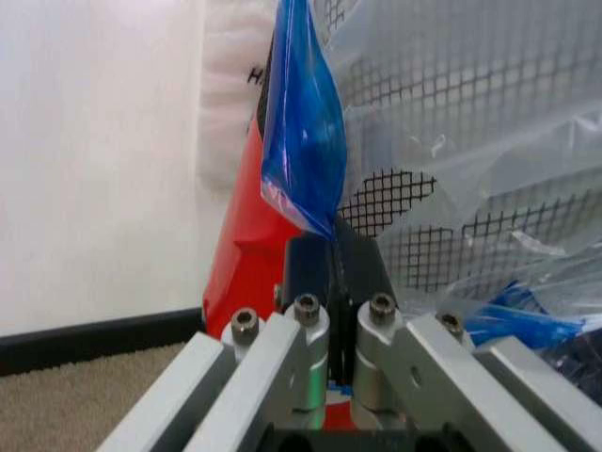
what depth is the spot at (x=99, y=432) at

About 402 millimeters

what depth is the spot at (x=167, y=166) at

About 403 millimeters

what depth is the spot at (x=249, y=88) at

About 387 millimeters

what depth is the spot at (x=134, y=344) at

About 477 millimeters

what depth is the spot at (x=161, y=237) at

About 437 millimeters

what depth is the spot at (x=24, y=120) at

About 325 millimeters

What's the distance to the spot at (x=150, y=91) from the camera position?

About 363 millimeters

How far is the spot at (x=167, y=166) located from the spot at (x=150, y=91)?

About 73 millimeters

